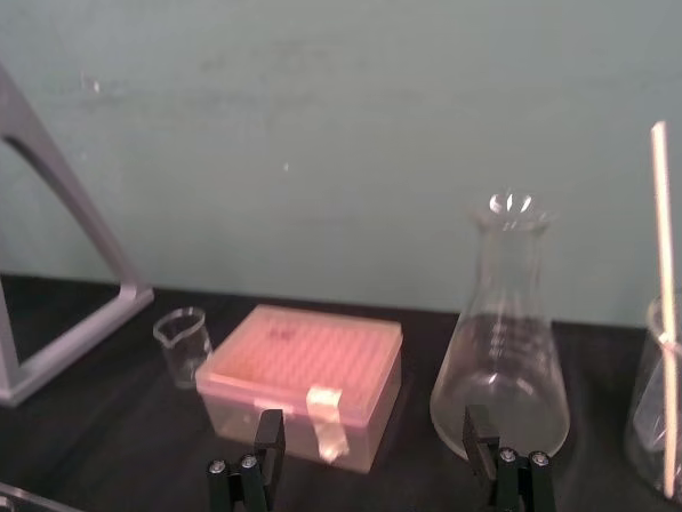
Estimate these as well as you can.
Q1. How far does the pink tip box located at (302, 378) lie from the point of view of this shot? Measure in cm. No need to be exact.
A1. Approximately 28 cm

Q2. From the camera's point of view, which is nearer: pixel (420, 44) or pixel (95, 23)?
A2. Pixel (420, 44)

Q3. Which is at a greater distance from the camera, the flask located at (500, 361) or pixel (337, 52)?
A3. Pixel (337, 52)

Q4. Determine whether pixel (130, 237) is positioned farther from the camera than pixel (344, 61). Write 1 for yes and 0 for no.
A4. 1

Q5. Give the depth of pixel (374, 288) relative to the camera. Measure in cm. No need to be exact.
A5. Approximately 74 cm

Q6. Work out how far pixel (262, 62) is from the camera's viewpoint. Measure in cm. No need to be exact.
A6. Approximately 62 cm

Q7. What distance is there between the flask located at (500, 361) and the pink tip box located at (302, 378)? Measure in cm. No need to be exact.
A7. Approximately 12 cm

